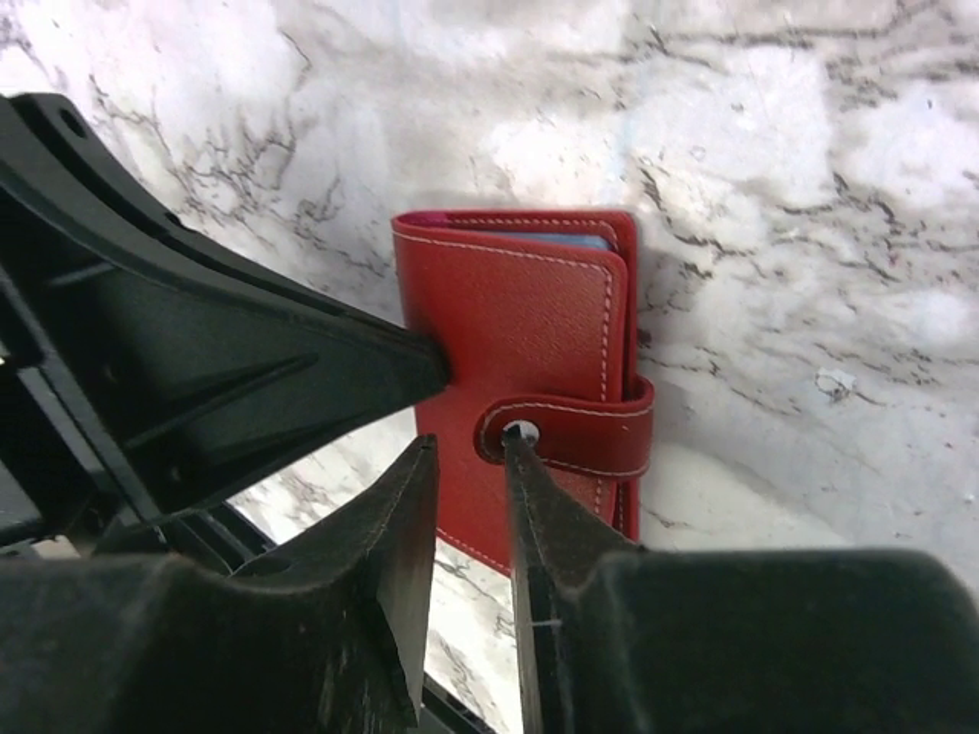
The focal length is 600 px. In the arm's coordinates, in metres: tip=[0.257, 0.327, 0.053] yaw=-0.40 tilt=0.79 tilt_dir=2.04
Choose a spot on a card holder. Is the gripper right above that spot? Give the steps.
Card holder: at (522, 329)
Spot straight below the gripper: (496, 433)
Error right in the image ≈ 0.003 m
Error up in the image ≈ 0.026 m
Image right, in the arm's axes = (cos(yaw), sin(yaw)) = (cos(-0.40), sin(-0.40)) = (0.921, -0.389)
Image up, in the arm's axes = (-sin(yaw), cos(yaw)) = (0.389, 0.921)
Move = error right × image right + error up × image up = 0.003 × (0.921, -0.389) + 0.026 × (0.389, 0.921) = (0.013, 0.023) m
Target = tip + move = (0.257, 0.327) + (0.013, 0.023) = (0.270, 0.350) m
Distance to move = √(0.013² + 0.023²) = 0.026 m
Lined up (within 0.02 m)? 0.026 ≥ 0.02, so no
